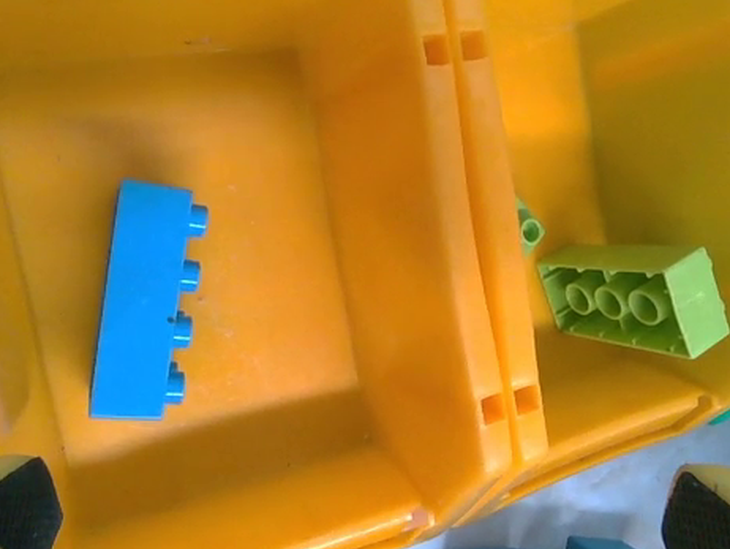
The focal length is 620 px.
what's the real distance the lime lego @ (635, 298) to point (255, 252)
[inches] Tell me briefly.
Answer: Measured point to point, the lime lego @ (635, 298) and point (255, 252) are 5 in apart.
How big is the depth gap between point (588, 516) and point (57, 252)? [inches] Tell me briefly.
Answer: How much farther point (588, 516) is than point (57, 252) from the camera: 3 in.
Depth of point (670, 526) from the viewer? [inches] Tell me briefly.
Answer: Point (670, 526) is at a depth of 4 in.
